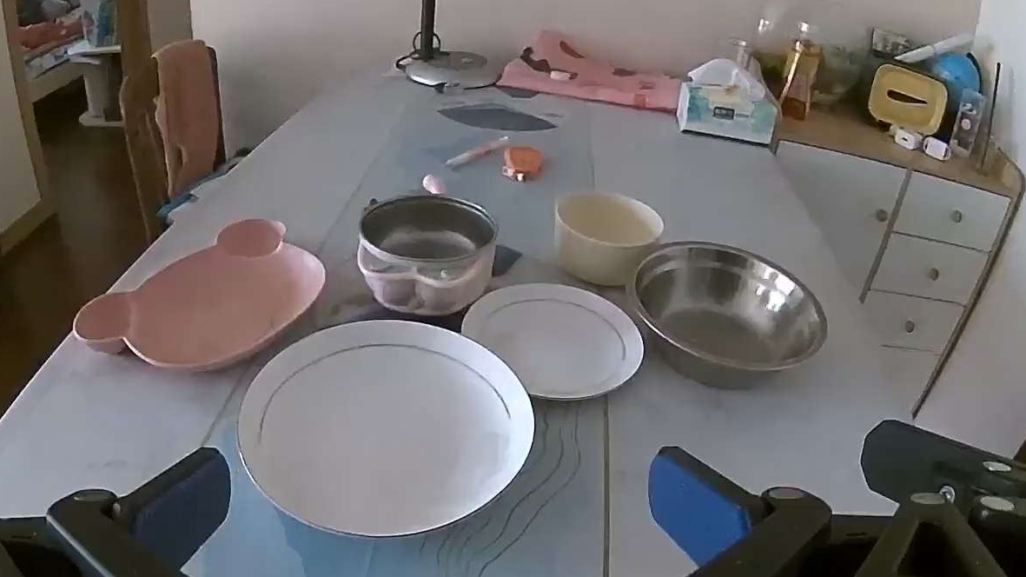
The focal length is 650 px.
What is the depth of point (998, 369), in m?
0.979
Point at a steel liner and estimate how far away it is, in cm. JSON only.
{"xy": [427, 262], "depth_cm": 53.7}
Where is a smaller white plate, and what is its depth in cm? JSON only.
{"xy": [552, 341], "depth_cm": 57.4}
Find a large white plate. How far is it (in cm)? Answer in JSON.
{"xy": [384, 427], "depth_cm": 46.6}
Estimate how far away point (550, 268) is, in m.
0.672
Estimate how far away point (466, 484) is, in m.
0.424
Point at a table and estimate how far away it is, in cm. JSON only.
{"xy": [744, 431], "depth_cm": 48.2}
